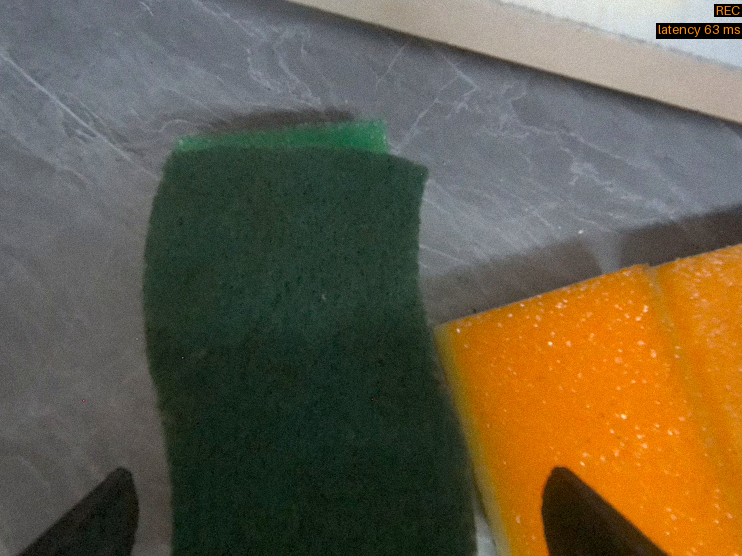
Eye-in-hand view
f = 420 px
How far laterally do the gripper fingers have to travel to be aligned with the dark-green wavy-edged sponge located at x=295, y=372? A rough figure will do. Left by 0.01 meters.
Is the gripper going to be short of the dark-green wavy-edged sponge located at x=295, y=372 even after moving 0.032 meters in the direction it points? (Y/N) N.
